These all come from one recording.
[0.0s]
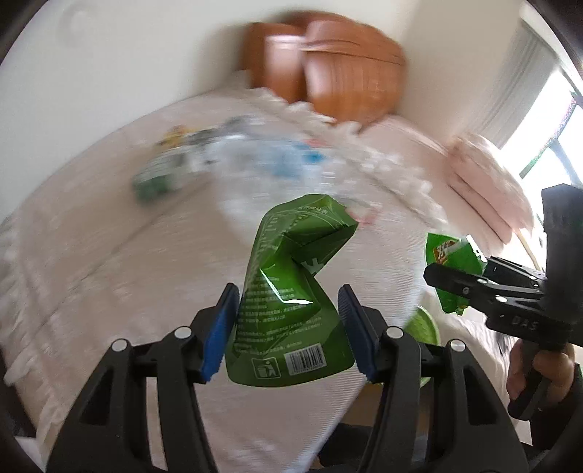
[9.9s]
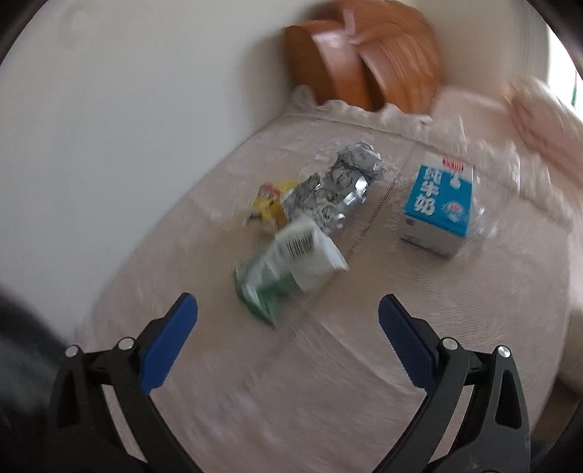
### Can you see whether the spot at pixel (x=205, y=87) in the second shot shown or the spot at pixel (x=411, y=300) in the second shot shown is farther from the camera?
the spot at pixel (x=205, y=87) in the second shot shown

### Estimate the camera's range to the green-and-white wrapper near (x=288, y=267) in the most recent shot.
178mm

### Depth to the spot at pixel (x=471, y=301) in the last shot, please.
147mm

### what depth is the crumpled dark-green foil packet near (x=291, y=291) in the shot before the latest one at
98mm

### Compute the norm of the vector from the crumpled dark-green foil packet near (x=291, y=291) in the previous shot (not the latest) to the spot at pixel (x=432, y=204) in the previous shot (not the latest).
388mm

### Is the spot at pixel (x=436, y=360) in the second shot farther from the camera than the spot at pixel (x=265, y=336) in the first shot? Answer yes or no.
no

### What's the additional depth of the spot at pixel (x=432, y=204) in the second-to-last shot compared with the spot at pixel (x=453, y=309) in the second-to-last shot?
204mm

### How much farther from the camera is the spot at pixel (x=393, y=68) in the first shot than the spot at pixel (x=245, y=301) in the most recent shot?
799mm

